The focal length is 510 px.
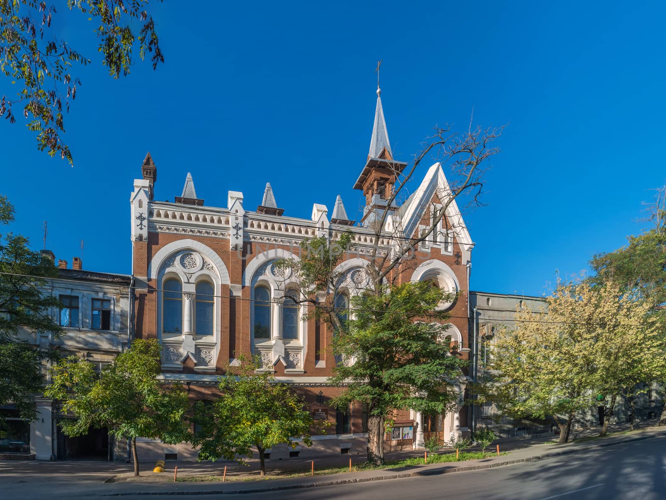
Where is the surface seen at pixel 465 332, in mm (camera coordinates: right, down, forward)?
(8093, 5048, 31245)

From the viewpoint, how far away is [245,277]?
26.2 m

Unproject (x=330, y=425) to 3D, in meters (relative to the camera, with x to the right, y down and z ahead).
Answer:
(-0.09, 7.86, 22.89)

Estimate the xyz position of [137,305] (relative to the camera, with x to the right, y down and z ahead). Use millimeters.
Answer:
(-9225, 2622, 24083)

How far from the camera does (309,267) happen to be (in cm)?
2456

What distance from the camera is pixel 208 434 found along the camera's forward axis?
1873 cm

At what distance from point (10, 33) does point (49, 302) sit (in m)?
15.6

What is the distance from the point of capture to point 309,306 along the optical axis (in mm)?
27186

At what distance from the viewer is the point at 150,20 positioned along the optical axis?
27.6 ft

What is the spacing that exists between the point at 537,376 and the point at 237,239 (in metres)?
16.8

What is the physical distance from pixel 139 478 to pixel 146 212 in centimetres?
1204

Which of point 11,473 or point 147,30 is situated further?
point 11,473

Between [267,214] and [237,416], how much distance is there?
15.0 metres

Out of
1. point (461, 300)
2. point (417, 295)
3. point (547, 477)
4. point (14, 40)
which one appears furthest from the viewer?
point (461, 300)

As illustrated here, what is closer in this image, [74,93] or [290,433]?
[74,93]

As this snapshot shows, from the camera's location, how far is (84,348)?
78.1 ft

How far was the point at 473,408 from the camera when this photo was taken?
3103cm

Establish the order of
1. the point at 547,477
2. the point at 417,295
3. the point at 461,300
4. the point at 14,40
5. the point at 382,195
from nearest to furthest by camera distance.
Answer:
the point at 14,40
the point at 547,477
the point at 417,295
the point at 461,300
the point at 382,195

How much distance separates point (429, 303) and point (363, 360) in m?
3.82

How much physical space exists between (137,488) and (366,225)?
80.3 ft

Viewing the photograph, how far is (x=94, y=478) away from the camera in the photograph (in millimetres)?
18771

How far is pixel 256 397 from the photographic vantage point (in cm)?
1937

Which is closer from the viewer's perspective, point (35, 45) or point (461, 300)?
point (35, 45)
